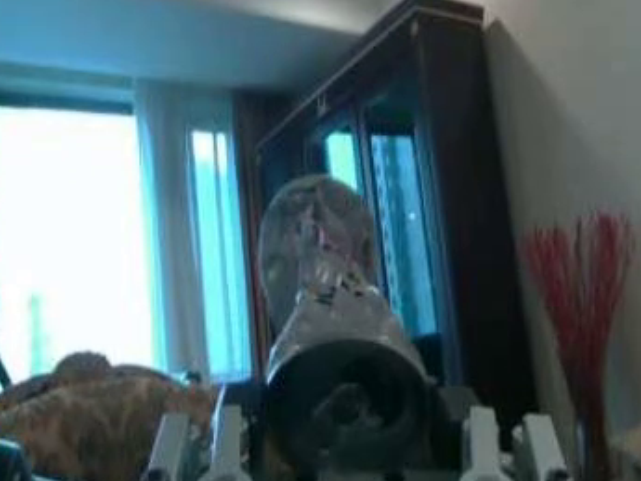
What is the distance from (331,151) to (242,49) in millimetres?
693

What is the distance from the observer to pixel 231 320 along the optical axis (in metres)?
3.63

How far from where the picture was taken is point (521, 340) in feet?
8.14

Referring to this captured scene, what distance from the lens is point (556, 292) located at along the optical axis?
217.5 cm

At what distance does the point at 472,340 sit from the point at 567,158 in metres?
0.65

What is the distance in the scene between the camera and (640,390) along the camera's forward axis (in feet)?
6.94

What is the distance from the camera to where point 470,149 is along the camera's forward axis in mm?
2511

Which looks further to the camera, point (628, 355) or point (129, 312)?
point (129, 312)

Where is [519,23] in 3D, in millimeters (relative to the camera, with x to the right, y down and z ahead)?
(848, -701, 2571)

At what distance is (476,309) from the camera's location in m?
2.38

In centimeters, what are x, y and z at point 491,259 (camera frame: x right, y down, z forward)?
(69.0, 5.3, 246.9)

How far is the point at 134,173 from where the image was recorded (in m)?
3.61

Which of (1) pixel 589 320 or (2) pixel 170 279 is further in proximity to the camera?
(2) pixel 170 279

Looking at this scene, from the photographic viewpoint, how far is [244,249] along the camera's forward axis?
12.050ft

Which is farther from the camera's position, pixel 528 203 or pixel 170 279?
pixel 170 279

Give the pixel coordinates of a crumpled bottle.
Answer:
(327, 307)

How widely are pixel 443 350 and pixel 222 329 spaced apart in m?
1.62

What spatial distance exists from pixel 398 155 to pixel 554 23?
0.74 metres
